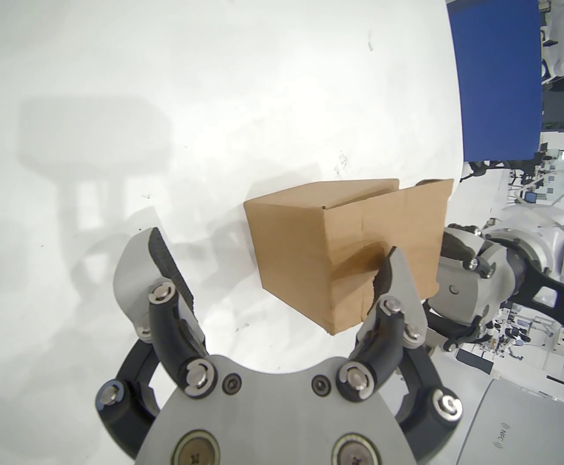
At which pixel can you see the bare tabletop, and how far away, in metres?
(176, 88), 0.123 metres

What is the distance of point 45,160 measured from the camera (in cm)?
9.5

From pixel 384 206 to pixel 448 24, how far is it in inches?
19.42

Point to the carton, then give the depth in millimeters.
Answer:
(334, 247), 105 millimeters

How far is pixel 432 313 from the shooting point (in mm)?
188

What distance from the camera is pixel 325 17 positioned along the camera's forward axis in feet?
0.579

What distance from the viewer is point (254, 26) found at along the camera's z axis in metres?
0.142

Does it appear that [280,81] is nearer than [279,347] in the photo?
Yes

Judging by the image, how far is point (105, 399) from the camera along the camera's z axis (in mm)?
63

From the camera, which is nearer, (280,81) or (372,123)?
(280,81)

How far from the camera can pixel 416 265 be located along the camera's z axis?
0.136 m

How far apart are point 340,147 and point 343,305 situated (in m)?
0.166

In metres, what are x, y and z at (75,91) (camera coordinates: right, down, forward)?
(-0.100, -0.074, 0.097)

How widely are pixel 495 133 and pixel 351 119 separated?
1044 millimetres

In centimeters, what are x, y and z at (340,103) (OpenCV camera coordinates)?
(6.5, -13.5, 20.6)

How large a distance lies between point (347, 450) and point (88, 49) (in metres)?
0.190

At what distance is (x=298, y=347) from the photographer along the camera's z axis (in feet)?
0.773

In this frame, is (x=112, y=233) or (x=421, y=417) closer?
(x=421, y=417)

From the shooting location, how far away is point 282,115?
0.557 ft
